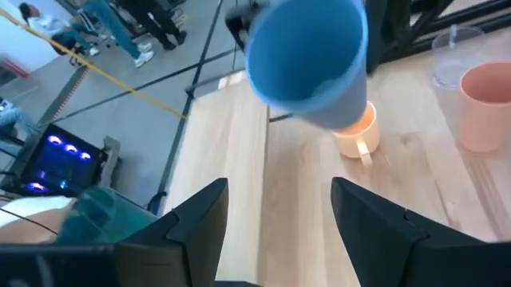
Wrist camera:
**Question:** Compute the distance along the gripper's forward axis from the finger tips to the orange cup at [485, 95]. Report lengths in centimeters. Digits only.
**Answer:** 28

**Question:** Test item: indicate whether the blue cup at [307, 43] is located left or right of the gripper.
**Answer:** right

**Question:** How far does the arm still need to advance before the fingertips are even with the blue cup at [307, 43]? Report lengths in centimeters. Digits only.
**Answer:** 12

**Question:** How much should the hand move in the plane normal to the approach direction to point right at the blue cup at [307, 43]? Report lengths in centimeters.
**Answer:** 3 to the right, 6 up

